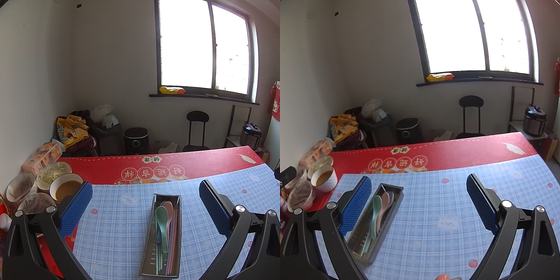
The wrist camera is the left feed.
Find the depth of the blue checked mat at (221, 189). (in centimetres) Its depth is about 44.8 centimetres.
Which is nearer to the camera, would you say: the surface at (117, 36) or the surface at (88, 237)? The surface at (88, 237) is nearer the lens.
For this image, determine the depth of the surface at (47, 86). (in centimetres) It's about 75.7 centimetres away.
What is the distance between the camera and the surface at (121, 215) (centimetres)? It's about 39.7 centimetres away.
Depth reading at the surface at (189, 213) (centimetres)? 38.2 centimetres or so.
